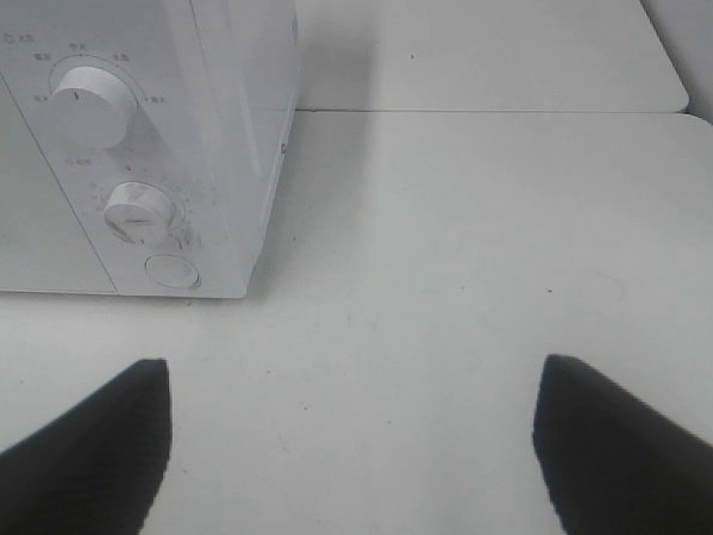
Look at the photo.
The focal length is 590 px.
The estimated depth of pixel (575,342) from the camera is 41.2 cm.
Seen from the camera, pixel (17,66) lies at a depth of 28.6 cm.
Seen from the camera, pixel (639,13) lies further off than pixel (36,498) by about 62.5 cm.
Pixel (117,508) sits 9.6 cm from the camera.
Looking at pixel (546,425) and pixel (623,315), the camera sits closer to pixel (546,425).
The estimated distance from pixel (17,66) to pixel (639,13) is 67.6 cm.
